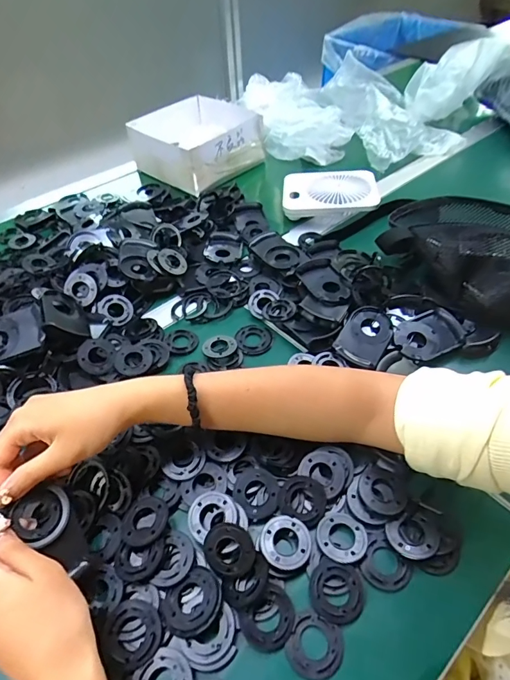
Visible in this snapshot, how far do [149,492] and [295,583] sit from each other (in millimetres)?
157

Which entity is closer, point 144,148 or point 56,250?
point 56,250

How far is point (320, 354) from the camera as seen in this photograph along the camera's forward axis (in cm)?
48.6

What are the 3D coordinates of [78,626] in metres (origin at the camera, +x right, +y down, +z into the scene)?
(-0.118, 0.191, 0.271)

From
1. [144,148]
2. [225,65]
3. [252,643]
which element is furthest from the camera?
[225,65]

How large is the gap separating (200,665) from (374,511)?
18.4 cm

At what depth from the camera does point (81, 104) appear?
1.313m

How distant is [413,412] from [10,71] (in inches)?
60.58

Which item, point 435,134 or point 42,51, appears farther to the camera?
point 42,51

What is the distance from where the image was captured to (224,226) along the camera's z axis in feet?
2.282

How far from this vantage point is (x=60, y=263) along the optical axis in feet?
2.024

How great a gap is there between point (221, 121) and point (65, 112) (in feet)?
2.369

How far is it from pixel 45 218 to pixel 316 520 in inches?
27.28

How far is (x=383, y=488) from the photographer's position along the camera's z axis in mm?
385

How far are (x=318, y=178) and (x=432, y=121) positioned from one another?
0.428 meters

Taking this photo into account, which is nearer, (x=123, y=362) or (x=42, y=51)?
(x=123, y=362)

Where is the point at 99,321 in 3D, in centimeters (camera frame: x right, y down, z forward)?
(-20.4, -2.5, 53.2)

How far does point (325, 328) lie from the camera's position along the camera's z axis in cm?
51.4

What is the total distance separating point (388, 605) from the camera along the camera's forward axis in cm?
33.0

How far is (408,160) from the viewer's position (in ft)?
2.698

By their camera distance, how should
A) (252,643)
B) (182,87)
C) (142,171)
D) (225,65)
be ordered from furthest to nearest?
(182,87) → (225,65) → (142,171) → (252,643)

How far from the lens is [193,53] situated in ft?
3.423

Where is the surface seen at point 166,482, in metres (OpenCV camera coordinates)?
(-0.088, 0.141, 0.402)
